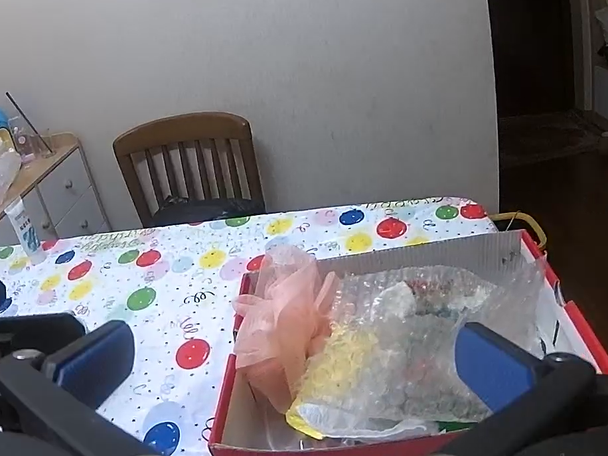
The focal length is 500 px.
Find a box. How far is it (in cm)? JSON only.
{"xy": [243, 419], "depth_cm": 34.3}
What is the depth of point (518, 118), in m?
2.876
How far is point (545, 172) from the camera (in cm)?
229.9
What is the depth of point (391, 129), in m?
1.423
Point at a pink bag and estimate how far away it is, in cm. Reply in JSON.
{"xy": [283, 328], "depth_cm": 35.9}
